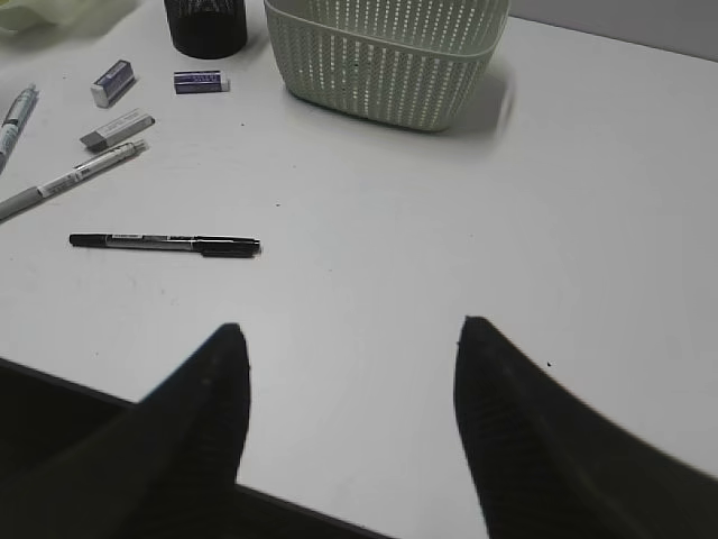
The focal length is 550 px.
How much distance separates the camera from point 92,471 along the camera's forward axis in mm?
67

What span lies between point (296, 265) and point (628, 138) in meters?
0.342

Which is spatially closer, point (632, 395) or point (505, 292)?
point (632, 395)

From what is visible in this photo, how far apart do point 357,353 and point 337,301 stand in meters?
0.042

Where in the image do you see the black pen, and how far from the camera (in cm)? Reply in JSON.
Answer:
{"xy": [164, 240], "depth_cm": 40.7}

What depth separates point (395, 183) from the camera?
1.535 ft

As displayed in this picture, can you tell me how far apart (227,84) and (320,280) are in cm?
23.7

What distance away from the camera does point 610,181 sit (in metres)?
0.486

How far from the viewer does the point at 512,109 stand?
539mm

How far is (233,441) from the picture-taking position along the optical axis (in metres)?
0.107

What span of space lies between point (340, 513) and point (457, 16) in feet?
1.516

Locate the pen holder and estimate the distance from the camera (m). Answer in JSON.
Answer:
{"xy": [204, 23], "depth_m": 0.531}

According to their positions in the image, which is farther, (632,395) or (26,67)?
(26,67)

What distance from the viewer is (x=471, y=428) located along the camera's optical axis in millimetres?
109

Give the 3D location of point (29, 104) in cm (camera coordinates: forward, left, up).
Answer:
(48.6, 29.1, 12.6)

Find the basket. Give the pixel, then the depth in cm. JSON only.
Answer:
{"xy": [381, 57], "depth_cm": 45.1}

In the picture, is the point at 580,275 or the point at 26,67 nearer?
the point at 580,275

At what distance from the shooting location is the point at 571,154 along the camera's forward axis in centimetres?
50.5

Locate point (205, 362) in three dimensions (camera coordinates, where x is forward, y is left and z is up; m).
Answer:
(0.097, 0.027, -0.020)

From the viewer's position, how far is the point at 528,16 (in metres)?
0.649
